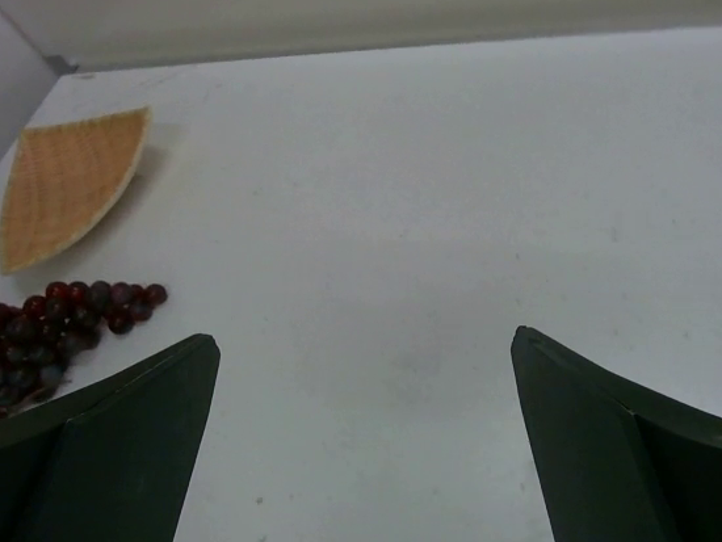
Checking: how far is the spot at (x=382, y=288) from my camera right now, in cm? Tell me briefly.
Measured from the camera, the spot at (x=382, y=288) is 43.8 cm away.
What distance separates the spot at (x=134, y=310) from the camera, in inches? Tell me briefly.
The spot at (x=134, y=310) has a depth from the camera of 19.0 in.
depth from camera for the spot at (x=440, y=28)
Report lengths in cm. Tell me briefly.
The spot at (x=440, y=28) is at a depth of 59.9 cm.
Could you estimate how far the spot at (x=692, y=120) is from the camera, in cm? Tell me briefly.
The camera sees the spot at (x=692, y=120) at a depth of 43.5 cm.
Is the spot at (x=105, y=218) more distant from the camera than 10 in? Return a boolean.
true
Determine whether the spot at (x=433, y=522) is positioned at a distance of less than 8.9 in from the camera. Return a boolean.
false
